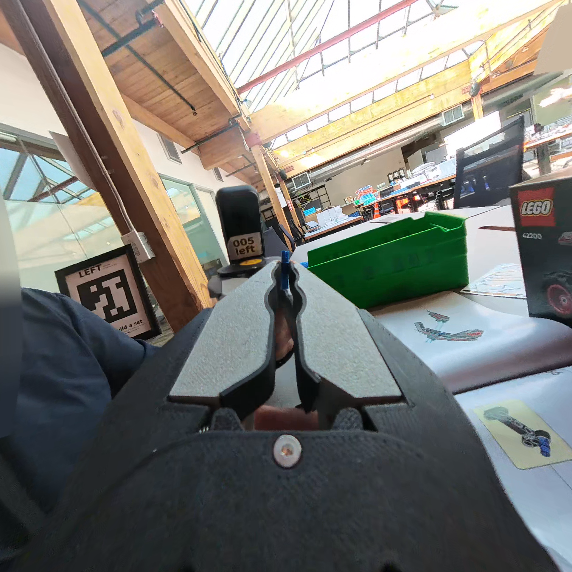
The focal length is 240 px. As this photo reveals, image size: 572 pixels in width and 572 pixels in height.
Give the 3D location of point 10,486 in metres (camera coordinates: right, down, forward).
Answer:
(-0.246, 0.179, 0.214)

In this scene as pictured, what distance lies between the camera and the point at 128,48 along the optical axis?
261.4 cm

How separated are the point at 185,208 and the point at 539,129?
6673 mm

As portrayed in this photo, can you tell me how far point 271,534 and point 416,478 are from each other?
2.9 cm

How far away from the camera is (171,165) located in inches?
153.85

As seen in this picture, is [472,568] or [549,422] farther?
[549,422]

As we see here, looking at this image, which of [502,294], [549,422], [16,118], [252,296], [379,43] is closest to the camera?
[252,296]

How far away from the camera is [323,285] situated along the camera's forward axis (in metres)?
0.110

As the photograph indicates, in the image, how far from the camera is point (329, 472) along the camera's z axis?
0.153ft

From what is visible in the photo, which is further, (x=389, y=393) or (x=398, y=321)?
(x=398, y=321)

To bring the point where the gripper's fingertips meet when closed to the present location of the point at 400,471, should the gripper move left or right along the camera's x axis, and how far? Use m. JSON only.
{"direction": "right", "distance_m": 0.023}

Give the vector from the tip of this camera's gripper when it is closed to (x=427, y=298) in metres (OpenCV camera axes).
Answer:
(0.215, 0.033, 0.212)

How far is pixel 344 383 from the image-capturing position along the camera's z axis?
68mm

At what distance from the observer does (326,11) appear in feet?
13.634

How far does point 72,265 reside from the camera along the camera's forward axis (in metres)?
0.759

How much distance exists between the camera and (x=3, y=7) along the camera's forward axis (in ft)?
2.583

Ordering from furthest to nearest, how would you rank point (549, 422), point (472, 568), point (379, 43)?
point (379, 43)
point (549, 422)
point (472, 568)

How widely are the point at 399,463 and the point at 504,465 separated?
155 mm

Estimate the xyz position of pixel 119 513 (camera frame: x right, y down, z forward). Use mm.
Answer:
(-29, 39, 41)

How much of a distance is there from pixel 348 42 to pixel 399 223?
20.916ft

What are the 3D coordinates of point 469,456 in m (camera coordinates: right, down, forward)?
(0.040, 0.038, 0.053)

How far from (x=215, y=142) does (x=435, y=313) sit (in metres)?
5.662

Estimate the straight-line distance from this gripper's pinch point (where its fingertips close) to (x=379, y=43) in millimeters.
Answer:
7094

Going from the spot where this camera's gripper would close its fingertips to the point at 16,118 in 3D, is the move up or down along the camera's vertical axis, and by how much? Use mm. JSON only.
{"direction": "up", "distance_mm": 1292}

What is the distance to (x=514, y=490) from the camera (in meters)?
0.130

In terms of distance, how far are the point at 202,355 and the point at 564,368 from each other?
25.6 cm

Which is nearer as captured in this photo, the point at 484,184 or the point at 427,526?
the point at 427,526
